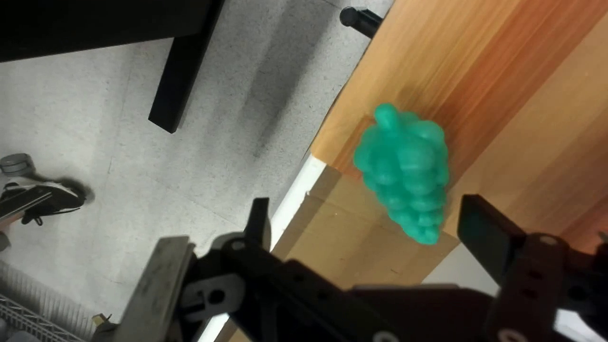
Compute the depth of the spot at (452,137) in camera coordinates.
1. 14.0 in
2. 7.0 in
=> 2
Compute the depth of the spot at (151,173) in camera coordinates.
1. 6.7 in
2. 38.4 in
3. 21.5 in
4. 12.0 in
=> 2
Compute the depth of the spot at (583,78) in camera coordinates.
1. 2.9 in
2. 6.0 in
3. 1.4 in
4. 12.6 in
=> 2
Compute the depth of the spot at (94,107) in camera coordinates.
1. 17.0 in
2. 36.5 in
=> 2
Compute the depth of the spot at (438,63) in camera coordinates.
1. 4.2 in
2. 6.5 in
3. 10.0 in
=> 2
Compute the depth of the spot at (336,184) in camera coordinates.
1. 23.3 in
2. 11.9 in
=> 2
